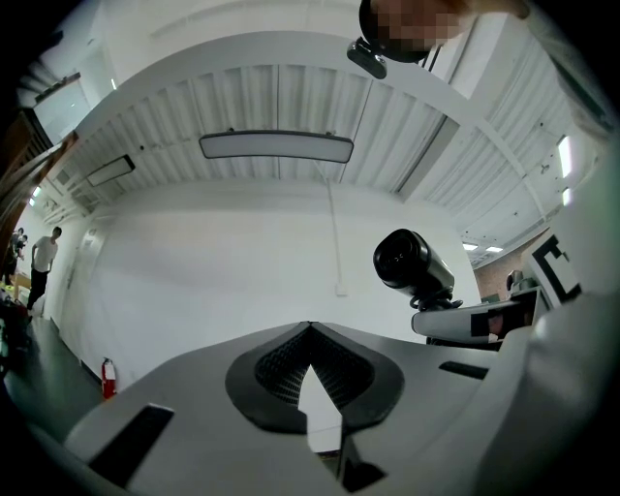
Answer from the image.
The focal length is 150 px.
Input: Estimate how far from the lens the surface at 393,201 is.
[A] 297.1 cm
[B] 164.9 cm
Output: [B] 164.9 cm
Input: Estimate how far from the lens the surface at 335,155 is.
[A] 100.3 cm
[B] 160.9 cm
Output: [A] 100.3 cm
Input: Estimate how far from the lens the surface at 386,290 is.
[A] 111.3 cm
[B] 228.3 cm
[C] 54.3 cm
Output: [A] 111.3 cm
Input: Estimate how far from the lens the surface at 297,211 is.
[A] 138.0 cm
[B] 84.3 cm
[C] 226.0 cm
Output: [A] 138.0 cm
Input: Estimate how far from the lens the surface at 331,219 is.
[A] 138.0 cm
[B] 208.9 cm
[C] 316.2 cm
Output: [A] 138.0 cm
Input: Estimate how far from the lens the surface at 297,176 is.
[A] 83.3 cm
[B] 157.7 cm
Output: [B] 157.7 cm
